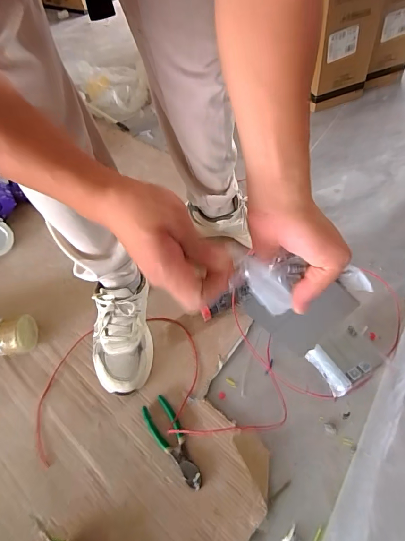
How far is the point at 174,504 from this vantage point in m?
0.57

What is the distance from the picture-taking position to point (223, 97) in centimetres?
55.1

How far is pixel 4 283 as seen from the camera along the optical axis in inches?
33.55

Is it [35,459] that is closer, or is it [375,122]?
[35,459]

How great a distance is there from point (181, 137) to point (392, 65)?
917 mm

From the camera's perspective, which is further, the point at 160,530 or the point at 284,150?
the point at 160,530

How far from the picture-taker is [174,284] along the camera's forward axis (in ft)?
0.94

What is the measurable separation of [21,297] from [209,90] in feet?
2.02

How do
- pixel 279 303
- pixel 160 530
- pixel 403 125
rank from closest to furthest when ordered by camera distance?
pixel 279 303, pixel 160 530, pixel 403 125

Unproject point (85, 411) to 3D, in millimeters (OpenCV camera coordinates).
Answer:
(-211, 255, 672)

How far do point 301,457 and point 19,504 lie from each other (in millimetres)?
457

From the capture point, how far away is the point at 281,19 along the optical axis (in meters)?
0.27

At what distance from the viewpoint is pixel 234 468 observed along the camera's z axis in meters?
0.58

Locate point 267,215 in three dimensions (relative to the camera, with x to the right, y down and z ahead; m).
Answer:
(0.060, -0.051, 0.315)

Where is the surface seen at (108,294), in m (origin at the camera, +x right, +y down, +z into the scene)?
(-0.174, 0.043, 0.671)

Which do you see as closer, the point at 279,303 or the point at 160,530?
the point at 279,303

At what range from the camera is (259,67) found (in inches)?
11.34

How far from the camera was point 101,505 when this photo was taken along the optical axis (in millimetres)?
578

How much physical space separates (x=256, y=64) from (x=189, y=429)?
55.6cm

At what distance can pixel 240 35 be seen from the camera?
285 millimetres

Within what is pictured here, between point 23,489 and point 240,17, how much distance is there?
0.73 m

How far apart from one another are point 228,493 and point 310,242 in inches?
17.86

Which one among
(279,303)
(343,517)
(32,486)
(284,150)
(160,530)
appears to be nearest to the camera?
(284,150)
